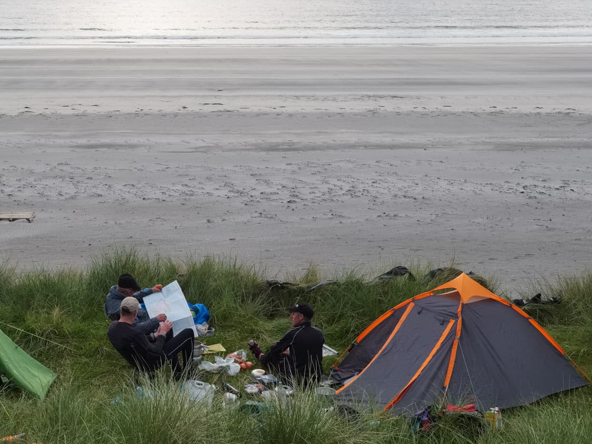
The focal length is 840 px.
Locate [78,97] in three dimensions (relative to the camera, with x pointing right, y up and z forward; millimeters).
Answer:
(-7115, 4068, 26826)

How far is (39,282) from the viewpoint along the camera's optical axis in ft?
32.4

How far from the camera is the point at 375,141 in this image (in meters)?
20.4

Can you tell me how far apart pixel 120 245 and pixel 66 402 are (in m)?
6.29

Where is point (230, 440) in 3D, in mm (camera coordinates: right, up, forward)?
(-430, -1424, 5540)

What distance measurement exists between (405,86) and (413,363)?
955 inches

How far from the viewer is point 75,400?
611cm

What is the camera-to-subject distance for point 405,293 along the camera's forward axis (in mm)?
9825

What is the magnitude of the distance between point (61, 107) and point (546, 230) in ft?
51.9

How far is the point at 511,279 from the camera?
1143 cm

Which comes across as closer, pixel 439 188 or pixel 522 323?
pixel 522 323

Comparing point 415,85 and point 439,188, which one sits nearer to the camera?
point 439,188

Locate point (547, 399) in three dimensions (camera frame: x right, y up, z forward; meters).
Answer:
(2.31, -1.64, 8.16)

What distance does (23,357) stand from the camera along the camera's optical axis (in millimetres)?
8055

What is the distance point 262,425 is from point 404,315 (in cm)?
301

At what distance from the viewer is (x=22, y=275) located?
1041 cm

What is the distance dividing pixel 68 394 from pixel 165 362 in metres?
1.40

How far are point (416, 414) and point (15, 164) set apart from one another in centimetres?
1256

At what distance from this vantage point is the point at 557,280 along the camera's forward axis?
11149 millimetres

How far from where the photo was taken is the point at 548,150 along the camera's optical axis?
19.9m

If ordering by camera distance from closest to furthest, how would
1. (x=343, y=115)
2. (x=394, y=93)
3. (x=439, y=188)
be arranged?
1. (x=439, y=188)
2. (x=343, y=115)
3. (x=394, y=93)

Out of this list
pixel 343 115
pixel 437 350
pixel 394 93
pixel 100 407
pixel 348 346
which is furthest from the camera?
pixel 394 93

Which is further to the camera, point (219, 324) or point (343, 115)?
point (343, 115)
